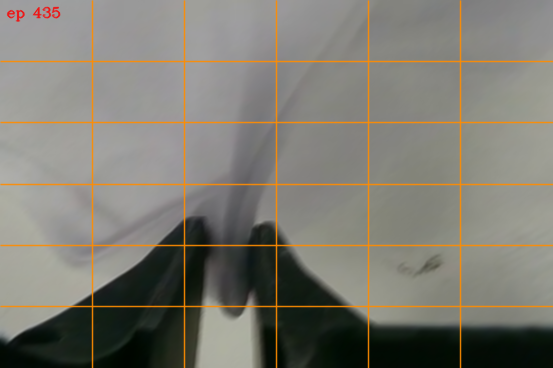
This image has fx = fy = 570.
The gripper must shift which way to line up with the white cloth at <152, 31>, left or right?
For alignment with the white cloth at <152, 31>, the direction of travel is left.

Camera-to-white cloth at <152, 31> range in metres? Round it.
The distance between the lens and the white cloth at <152, 31> is 0.17 meters.

